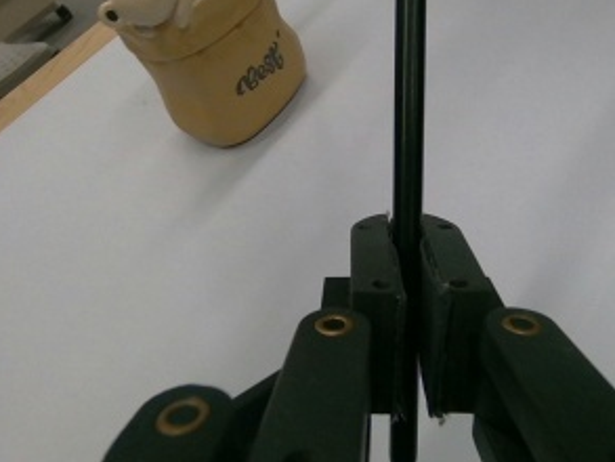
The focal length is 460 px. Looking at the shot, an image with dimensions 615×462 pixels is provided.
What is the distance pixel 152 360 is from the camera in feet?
0.695

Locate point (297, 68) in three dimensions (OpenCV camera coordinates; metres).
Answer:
(-0.005, -0.092, 0.259)

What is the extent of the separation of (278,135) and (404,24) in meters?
0.186

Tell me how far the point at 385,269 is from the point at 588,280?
4.72 inches

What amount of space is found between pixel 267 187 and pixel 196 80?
0.204 feet

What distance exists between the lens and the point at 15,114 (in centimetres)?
41.1

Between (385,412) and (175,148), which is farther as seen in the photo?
(175,148)

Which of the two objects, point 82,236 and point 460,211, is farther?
point 82,236

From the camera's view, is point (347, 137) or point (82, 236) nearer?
point (347, 137)

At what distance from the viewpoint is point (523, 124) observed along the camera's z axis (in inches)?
8.02

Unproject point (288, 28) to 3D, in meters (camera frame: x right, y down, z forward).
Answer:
(-0.010, -0.111, 0.251)

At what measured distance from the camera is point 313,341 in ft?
0.222

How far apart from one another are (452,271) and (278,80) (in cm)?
19.5

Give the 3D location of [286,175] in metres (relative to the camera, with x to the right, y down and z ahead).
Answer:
(-0.010, -0.029, 0.241)

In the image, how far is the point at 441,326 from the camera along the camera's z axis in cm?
7.6

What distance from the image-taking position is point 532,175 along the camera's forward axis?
18.9 centimetres

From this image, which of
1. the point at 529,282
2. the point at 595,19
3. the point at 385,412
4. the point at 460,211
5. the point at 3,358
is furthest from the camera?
the point at 3,358

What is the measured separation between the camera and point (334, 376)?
60mm

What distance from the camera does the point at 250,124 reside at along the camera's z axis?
0.252m

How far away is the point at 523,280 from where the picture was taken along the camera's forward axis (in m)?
0.168

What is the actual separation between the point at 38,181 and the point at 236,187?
0.151 metres

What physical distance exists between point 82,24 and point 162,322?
6.574 feet

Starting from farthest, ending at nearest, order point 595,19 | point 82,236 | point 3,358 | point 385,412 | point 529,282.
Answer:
point 82,236
point 3,358
point 595,19
point 529,282
point 385,412
